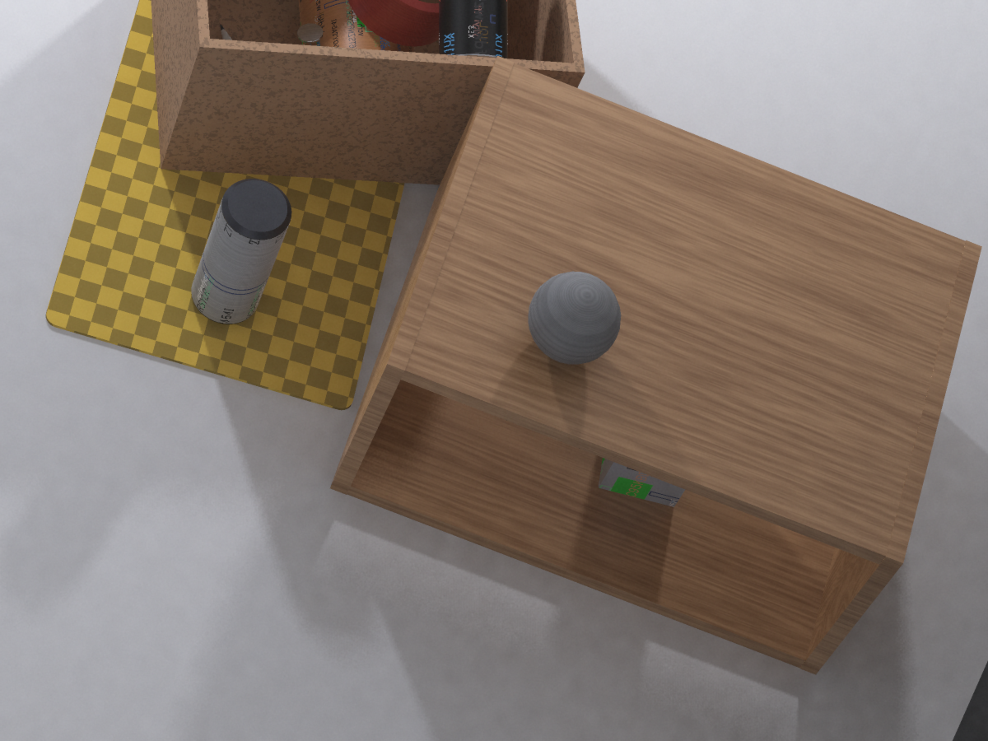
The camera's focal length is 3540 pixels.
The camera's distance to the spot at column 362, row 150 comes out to 2.78 m.
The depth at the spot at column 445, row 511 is 2.68 m.
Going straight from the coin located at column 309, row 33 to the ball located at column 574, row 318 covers 0.42 m.
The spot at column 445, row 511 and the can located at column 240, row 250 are 0.25 m apart.
